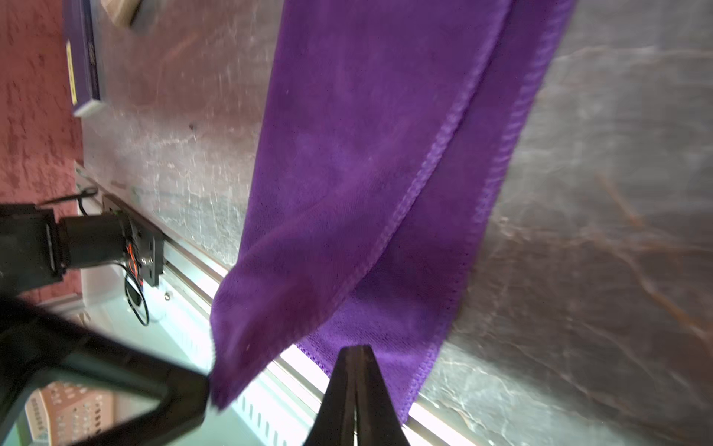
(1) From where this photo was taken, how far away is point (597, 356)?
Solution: About 10.0cm.
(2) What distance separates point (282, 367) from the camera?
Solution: Around 20.4cm.
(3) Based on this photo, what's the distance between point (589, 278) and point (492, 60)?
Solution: Close to 9.2cm.
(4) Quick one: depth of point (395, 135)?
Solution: It's 12.5cm away.
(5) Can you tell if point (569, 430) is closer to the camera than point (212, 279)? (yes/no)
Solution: yes
